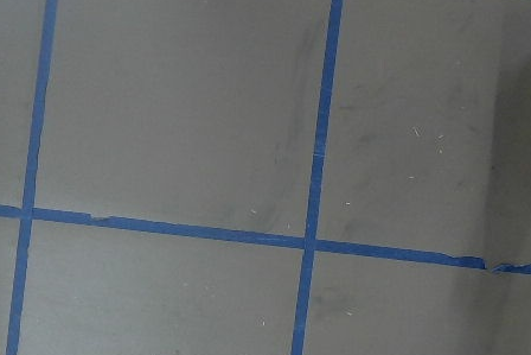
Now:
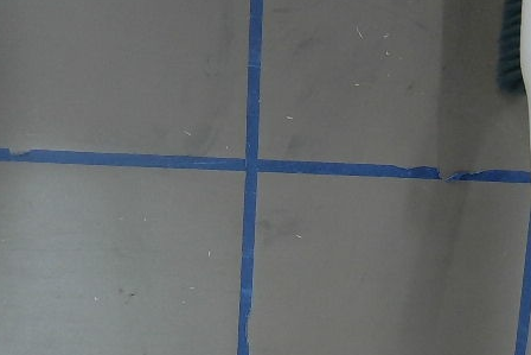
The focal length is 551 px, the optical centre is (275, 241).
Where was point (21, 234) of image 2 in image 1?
[92, 293]
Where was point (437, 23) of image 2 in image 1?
[488, 127]
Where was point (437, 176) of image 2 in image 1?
[484, 266]
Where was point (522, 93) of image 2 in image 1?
out of view
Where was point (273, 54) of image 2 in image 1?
[336, 145]
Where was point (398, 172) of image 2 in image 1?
[446, 260]
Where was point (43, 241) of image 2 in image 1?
[111, 301]
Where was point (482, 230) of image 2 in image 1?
[525, 321]
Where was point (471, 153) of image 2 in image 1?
[515, 247]
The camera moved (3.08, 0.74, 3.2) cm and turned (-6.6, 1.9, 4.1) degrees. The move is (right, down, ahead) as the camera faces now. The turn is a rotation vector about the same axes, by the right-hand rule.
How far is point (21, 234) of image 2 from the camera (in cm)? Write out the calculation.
Match in image 1: (92, 293)
Lens distortion: small
Corrected for the turn = (92, 293) rotated by (6.6, -1.9, -4.1) degrees = (75, 243)
Disparity in x = 75 − 21 = 54 px
Pixels from centre = 75 − 275 = -200 px
Depth = (focal length × move right − pixels from centre × move ahead) ÷ disparity = (551 × 3.08 − (-200) × 3.2) ÷ 54 = (1697.08 − (-640)) ÷ 54 = 2337.08 ÷ 54 = 43.3 cm
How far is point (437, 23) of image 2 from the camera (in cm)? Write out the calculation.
Match in image 1: (488, 127)
Lens distortion: small
Corrected for the turn = (488, 127) rotated by (6.6, -1.9, -4.1) degrees = (463, 46)
Disparity in x = 463 − 437 = 26 px
Pixels from centre = 463 − 275 = 188 px
Depth = (focal length × move right − pixels from centre × move ahead) ÷ disparity = (551 × 3.08 − 188 × 3.2) ÷ 26 = (1697.08 − 601.6) ÷ 26 = 1095.48 ÷ 26 = 42.1 cm
